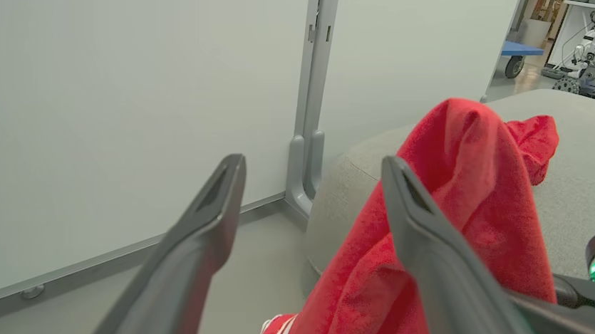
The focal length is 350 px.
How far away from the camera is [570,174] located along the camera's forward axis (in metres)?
0.527

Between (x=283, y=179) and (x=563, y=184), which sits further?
(x=283, y=179)

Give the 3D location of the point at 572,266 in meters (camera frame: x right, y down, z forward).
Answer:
(0.306, 0.111, 0.377)

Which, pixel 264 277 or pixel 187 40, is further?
pixel 264 277

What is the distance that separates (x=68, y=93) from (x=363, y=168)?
0.461 meters

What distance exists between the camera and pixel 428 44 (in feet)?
3.368

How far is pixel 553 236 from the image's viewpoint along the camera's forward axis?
41.0cm

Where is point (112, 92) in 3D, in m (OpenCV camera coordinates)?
(-0.289, -0.118, 0.544)

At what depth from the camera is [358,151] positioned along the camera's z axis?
61.0 cm

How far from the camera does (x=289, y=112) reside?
2.629 ft

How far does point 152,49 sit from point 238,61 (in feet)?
0.535

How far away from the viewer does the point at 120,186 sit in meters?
0.623

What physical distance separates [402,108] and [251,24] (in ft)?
2.049

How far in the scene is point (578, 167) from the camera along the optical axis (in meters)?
0.552

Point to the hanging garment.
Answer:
(459, 222)

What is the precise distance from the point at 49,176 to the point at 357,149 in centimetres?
50.1

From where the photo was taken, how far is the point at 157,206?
69.2cm

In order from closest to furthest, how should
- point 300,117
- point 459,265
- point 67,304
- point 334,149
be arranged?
point 459,265
point 67,304
point 300,117
point 334,149
